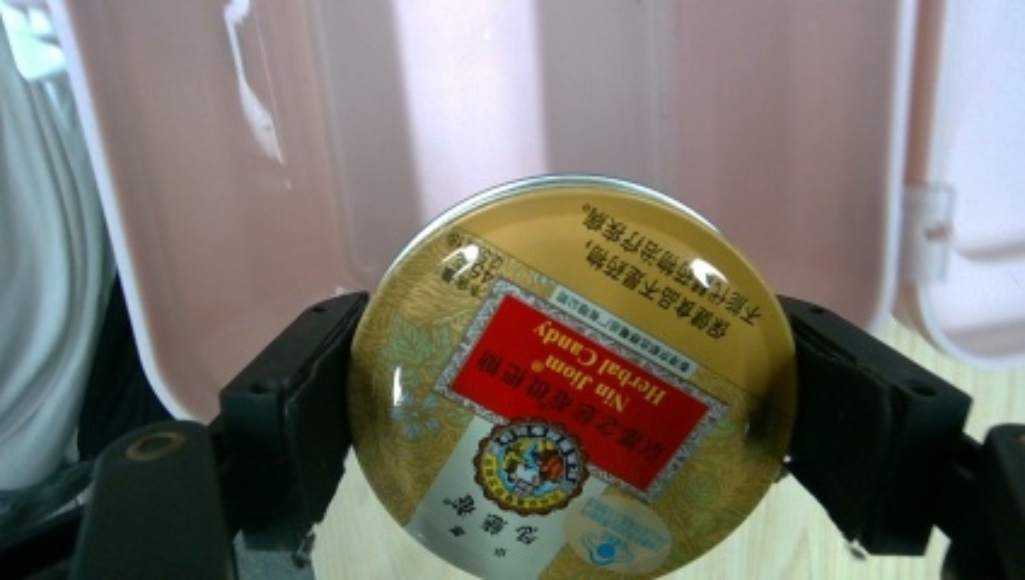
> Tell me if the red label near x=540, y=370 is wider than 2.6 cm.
No.
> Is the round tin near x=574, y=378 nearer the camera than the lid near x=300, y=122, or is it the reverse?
round tin
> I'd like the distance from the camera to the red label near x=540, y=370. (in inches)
2.7
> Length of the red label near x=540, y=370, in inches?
1.2
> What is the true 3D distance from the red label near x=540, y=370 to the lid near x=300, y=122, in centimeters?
19.2
